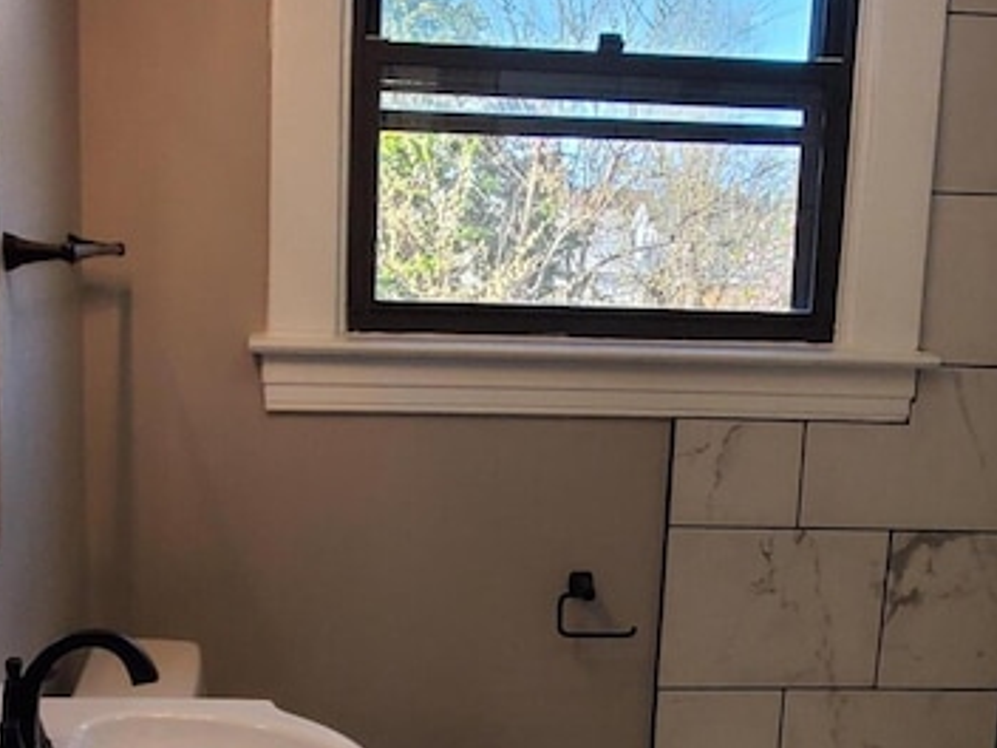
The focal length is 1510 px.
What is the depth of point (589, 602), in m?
2.766
